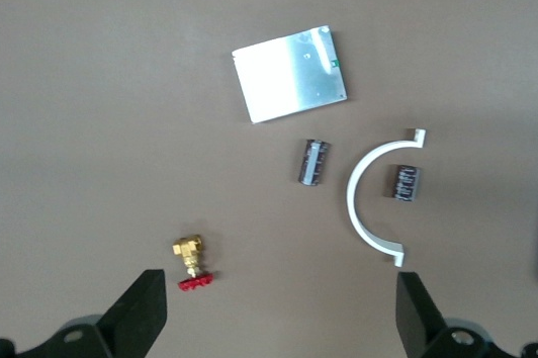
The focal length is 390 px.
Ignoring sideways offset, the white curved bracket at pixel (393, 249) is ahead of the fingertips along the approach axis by 15 inches.
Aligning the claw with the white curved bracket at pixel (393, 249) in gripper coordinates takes 5 inches right and 5 inches down.
